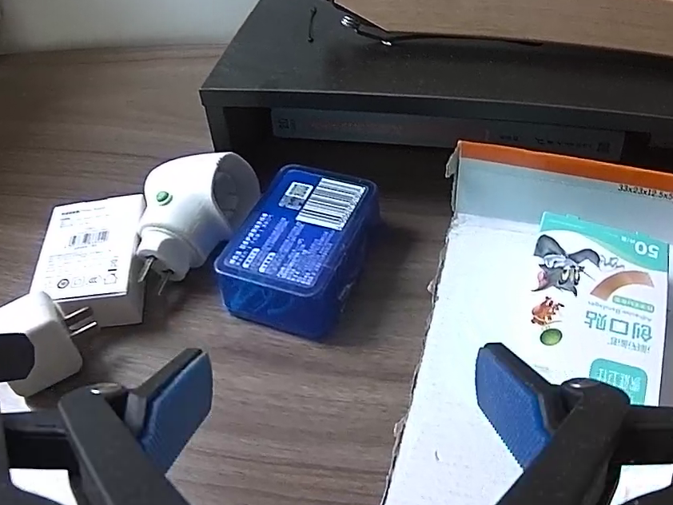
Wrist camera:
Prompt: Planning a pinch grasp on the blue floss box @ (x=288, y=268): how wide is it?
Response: The span of the blue floss box @ (x=288, y=268) from edge to edge is 6.5 cm.

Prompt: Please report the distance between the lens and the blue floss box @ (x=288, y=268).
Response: The distance between the lens and the blue floss box @ (x=288, y=268) is 28.0 cm.

